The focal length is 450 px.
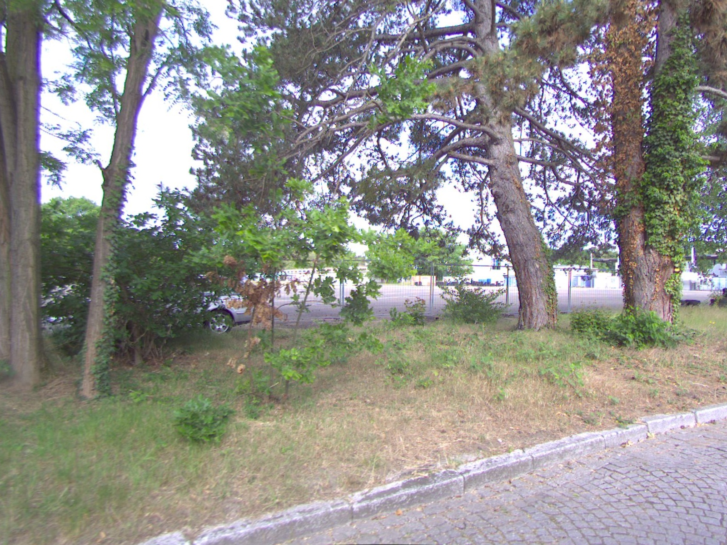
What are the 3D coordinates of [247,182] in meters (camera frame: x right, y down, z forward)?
(-1.91, -1.43, 7.53)

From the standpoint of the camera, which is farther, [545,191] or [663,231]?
[545,191]

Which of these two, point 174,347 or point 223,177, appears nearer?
point 223,177

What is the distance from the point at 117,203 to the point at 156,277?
50.9 inches

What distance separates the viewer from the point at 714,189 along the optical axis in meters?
15.1

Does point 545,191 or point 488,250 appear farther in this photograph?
point 488,250

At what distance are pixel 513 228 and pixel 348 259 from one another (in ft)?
21.0

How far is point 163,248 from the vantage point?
20.0 feet

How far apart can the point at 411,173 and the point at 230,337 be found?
16.8 ft

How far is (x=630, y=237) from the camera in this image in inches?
327

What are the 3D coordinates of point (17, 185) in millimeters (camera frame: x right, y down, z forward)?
(-3538, -859, 4782)

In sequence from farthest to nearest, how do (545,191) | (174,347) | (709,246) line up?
1. (709,246)
2. (545,191)
3. (174,347)

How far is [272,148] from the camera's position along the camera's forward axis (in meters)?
3.59

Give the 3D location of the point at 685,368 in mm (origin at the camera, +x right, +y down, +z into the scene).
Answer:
(4787, 1369, 6388)

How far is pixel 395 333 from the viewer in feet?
31.3

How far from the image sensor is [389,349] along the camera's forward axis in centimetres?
686

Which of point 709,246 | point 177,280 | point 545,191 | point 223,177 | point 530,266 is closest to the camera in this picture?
point 177,280

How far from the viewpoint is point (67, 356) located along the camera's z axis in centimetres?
669

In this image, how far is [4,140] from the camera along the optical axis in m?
4.87

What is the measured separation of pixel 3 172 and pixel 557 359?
6.91 metres

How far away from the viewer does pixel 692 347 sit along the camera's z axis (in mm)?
7317

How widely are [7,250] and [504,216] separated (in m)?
8.62

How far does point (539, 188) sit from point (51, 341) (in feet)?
41.2
